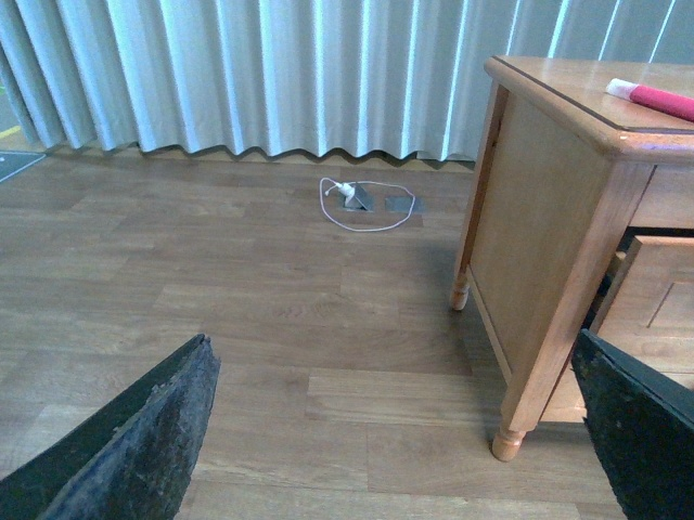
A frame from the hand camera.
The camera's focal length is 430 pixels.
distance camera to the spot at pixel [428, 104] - 5.4 feet
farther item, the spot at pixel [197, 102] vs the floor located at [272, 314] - the spot at pixel [197, 102]
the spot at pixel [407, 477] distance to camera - 2.1 feet
